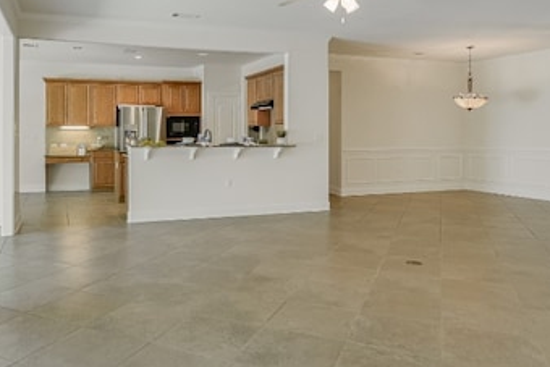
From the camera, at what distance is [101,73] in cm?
936

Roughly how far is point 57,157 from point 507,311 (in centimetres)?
803

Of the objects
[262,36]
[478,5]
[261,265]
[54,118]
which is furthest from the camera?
[54,118]

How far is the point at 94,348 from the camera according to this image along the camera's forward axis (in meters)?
2.79

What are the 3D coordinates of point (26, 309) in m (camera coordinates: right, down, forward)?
(-1.73, 0.87, 3.28)

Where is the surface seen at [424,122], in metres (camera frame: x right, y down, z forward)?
(3.02, -1.31, 10.12)

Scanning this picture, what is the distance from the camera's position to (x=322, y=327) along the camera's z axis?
3.23m

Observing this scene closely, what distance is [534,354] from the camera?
3008mm

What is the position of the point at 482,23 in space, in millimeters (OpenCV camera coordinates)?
(2797, -2204, 6619)

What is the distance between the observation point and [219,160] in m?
6.78

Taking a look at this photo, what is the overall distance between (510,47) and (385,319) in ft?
22.8

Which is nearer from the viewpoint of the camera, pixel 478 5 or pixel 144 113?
pixel 478 5

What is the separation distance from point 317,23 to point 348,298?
13.2 ft

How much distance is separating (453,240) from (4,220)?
5.22m

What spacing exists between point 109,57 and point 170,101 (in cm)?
181

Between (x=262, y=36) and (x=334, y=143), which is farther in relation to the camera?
(x=334, y=143)

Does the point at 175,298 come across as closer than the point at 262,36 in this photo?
Yes

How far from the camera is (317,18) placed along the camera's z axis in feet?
20.1

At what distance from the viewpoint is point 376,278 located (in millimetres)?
4288

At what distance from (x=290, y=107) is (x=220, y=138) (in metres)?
3.16

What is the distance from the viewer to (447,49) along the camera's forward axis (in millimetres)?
8647

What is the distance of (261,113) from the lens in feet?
29.0

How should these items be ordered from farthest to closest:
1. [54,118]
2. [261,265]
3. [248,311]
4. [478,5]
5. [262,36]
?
[54,118] → [262,36] → [478,5] → [261,265] → [248,311]
